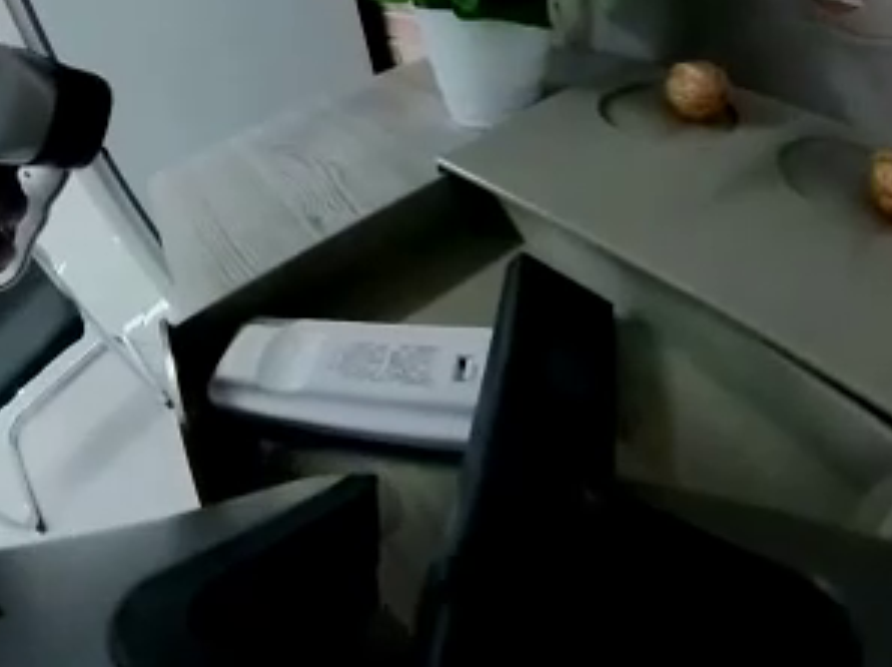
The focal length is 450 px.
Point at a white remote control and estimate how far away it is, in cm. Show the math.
Position in the image: (352, 377)
Edge pixels: (337, 440), (357, 321)
Span in the image = √((357 - 337)² + (440 - 321)²) = 121 px
Real span ≈ 4.8 cm
Depth = focal length · real span / span in the image = 450 · 4.8 / 121 = 17.9 cm
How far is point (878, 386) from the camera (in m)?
0.11
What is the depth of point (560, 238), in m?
0.21
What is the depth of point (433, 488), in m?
0.15
